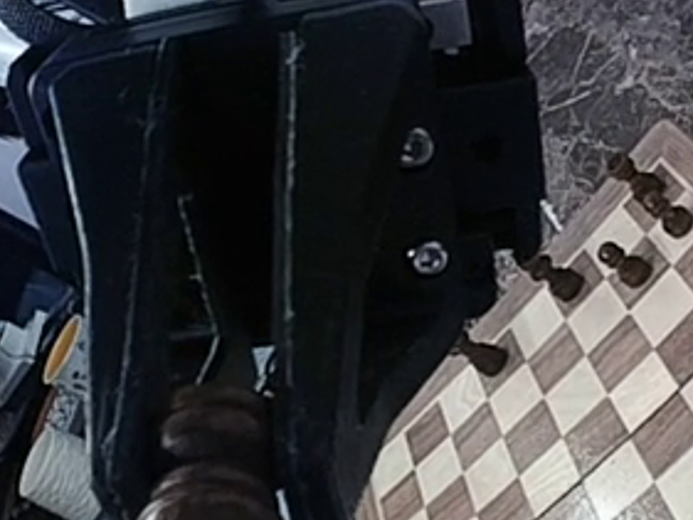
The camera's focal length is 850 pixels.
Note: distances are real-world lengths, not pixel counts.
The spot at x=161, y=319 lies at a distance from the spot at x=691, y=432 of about 0.29m.
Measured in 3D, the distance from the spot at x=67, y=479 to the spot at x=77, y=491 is 0.02m.
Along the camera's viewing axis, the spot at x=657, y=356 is 0.37m out.
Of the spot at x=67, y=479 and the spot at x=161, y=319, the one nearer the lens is the spot at x=161, y=319.
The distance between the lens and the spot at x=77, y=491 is 0.88m.
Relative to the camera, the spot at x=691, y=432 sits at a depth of 0.33m.
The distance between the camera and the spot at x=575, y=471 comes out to 0.37m.
